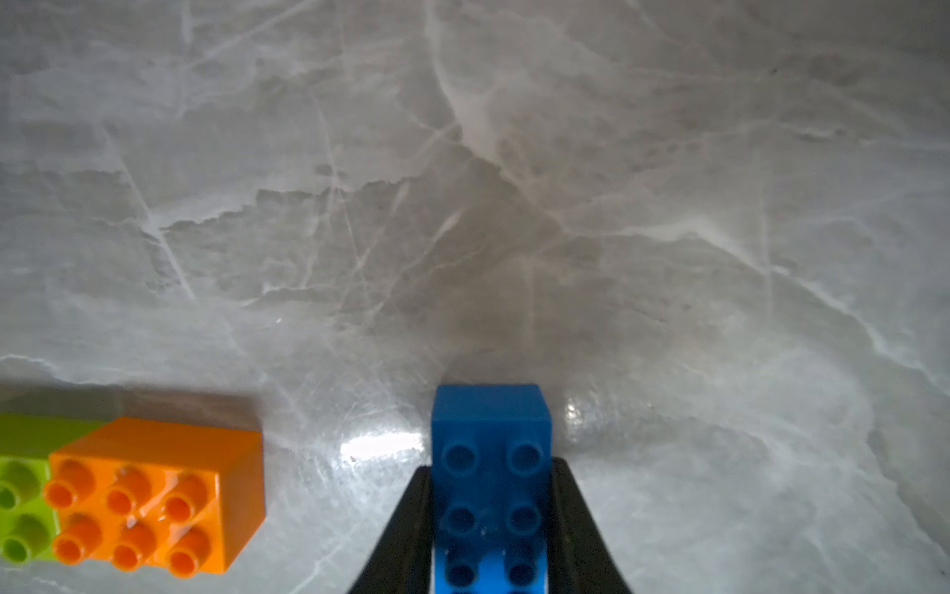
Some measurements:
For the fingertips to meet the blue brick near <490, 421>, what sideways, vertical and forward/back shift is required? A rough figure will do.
Move the gripper 0cm right, 2cm up and 0cm forward.

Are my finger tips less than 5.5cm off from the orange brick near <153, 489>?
No

